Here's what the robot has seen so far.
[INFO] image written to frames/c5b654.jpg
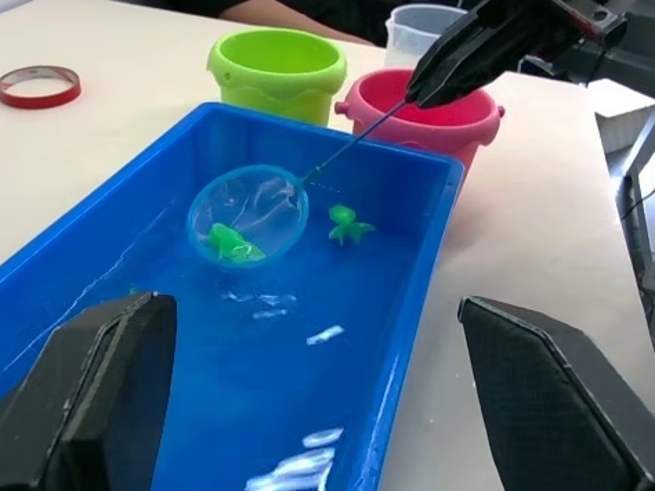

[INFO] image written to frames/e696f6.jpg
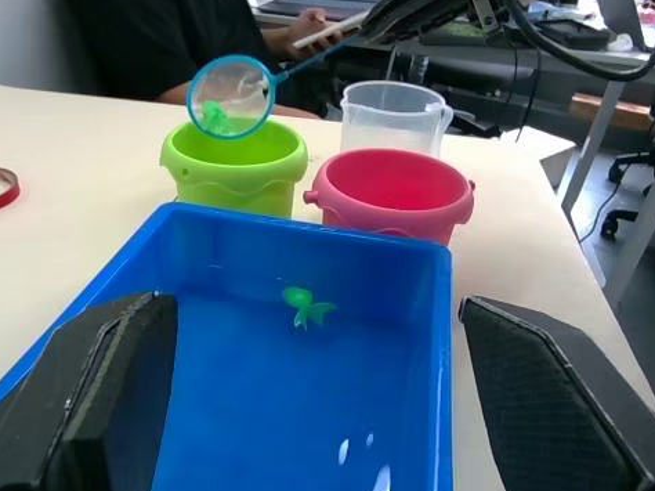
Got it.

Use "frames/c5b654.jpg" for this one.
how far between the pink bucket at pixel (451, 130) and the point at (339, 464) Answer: 22.7 centimetres
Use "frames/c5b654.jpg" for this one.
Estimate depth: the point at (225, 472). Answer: 23.7 centimetres
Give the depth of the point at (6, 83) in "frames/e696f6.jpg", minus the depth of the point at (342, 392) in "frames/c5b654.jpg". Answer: 54.9 centimetres
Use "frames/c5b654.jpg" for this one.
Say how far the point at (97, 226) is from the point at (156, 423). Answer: 23.5 centimetres
